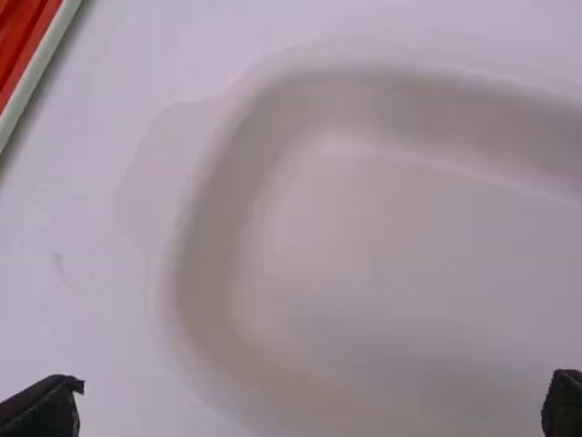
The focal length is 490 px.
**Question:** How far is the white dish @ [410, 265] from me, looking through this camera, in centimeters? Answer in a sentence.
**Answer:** I'd estimate 19.7 cm.

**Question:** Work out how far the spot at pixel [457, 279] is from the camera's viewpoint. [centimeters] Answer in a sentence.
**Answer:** The spot at pixel [457, 279] sits about 19.1 cm away.

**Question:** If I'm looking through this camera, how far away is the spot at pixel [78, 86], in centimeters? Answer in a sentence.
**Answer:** It's about 26.2 cm away.

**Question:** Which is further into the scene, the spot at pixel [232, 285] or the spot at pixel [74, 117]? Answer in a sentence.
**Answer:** The spot at pixel [74, 117] is further.

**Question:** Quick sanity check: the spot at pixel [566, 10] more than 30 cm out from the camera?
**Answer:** No

